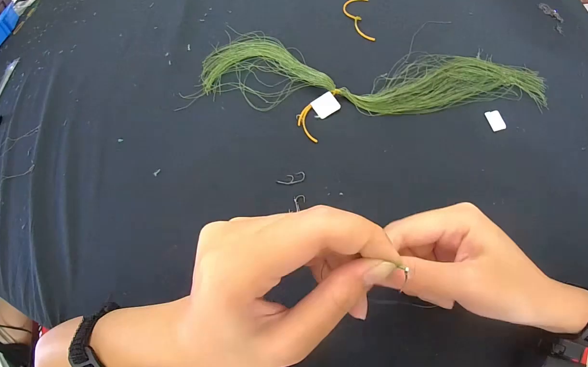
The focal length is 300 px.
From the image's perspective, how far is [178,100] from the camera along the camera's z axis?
259 mm

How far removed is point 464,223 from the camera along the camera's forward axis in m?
0.140

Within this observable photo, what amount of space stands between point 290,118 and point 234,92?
0.061 m

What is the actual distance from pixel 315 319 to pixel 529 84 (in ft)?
1.066

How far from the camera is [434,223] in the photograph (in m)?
0.146

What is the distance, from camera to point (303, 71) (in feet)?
0.832

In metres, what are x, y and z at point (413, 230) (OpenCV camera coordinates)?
(0.063, 0.025, 0.148)

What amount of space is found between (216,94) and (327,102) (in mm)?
103

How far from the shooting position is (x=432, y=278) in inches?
5.06

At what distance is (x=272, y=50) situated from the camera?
0.269m

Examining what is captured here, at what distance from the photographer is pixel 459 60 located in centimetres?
25.4

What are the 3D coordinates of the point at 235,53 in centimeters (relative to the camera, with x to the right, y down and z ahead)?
(-6.3, -12.9, 27.3)

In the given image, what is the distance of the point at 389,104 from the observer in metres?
0.239

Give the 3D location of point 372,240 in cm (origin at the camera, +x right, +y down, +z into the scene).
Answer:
(2.8, 2.1, 10.4)

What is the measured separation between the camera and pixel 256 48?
27.2cm
